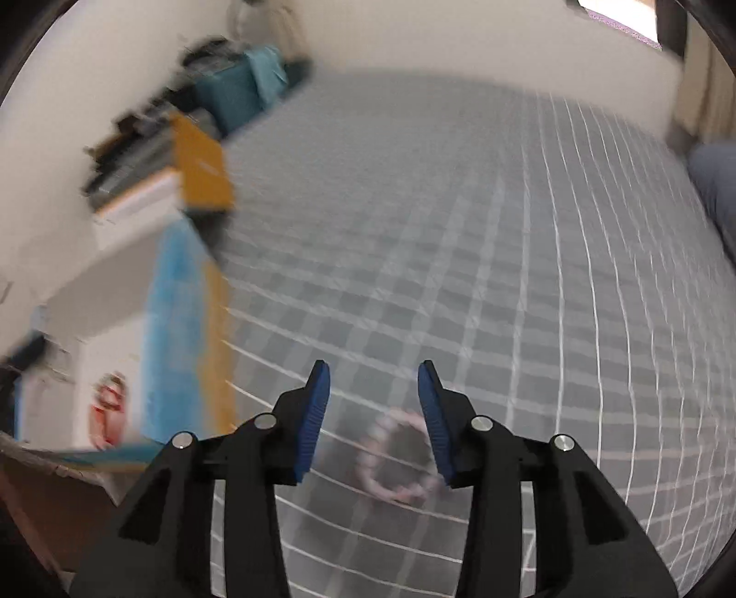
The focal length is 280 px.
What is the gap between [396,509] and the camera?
178mm

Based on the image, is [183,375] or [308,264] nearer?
[183,375]

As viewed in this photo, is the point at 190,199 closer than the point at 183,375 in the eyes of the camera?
No

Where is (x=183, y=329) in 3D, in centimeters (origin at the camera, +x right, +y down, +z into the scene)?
(-16.1, 2.5, 19.4)

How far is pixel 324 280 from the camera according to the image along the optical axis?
31.6 centimetres

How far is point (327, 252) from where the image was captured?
34.6 cm

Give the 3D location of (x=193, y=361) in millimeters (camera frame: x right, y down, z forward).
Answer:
(-152, 51, 196)

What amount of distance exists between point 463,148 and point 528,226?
0.26 meters

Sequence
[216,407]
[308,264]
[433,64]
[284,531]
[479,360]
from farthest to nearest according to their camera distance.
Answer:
[433,64] > [308,264] > [479,360] > [216,407] > [284,531]

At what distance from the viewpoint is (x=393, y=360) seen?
253mm

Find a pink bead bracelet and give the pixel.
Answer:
(395,460)

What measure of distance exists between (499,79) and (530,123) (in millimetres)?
318

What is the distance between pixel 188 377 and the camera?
7.07 inches

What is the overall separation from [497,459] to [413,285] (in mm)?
249

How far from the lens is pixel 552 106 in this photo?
608 mm

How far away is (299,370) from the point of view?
0.830ft

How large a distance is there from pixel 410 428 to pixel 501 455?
16.7 cm

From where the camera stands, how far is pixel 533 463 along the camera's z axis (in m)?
0.06
